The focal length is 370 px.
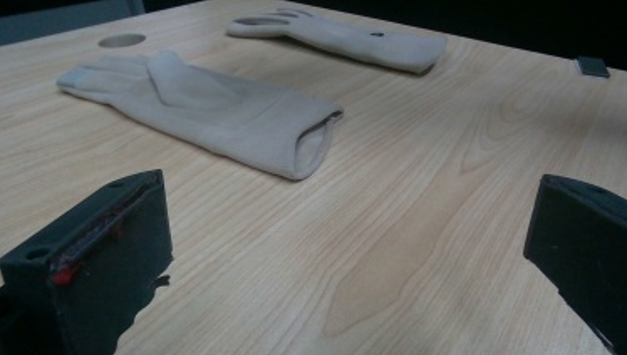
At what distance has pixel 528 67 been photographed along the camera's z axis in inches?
13.18

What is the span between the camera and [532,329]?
0.136m

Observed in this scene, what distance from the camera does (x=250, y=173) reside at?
0.212 m

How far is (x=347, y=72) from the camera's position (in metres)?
0.327

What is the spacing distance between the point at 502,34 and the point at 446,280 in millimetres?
383

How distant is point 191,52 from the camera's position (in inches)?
14.63

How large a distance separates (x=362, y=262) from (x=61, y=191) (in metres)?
0.168

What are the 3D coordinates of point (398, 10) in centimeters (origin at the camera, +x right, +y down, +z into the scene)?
(12.0, -23.6, 51.0)

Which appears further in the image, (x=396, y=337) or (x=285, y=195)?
(x=285, y=195)

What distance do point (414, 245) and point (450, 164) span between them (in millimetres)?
72

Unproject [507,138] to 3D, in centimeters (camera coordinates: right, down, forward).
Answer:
(12.9, -2.6, 24.1)

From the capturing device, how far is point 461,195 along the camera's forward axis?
0.197 m

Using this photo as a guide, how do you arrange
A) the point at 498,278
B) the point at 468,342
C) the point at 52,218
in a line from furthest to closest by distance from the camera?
the point at 52,218, the point at 498,278, the point at 468,342

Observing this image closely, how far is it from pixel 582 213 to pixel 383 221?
0.110 m

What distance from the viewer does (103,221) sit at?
0.224ft

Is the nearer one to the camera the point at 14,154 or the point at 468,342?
the point at 468,342

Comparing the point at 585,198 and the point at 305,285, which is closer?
the point at 585,198

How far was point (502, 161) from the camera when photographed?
0.220 meters

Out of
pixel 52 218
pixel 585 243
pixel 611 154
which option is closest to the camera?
pixel 585 243

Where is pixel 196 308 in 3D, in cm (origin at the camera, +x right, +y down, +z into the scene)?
(-4.6, 5.2, 14.3)

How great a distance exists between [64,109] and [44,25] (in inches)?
52.82

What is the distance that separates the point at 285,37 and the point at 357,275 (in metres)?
0.324

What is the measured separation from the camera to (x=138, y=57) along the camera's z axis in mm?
344
